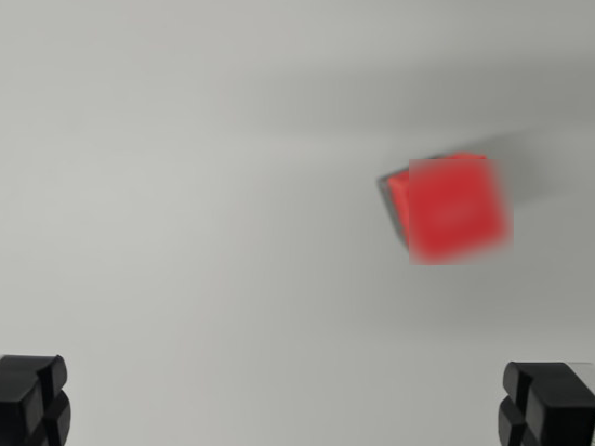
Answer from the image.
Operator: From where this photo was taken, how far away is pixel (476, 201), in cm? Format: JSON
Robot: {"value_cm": 34.3}
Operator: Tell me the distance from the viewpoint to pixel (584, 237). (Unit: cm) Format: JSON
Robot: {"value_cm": 45.2}
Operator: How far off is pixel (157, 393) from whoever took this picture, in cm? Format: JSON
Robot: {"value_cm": 48.4}
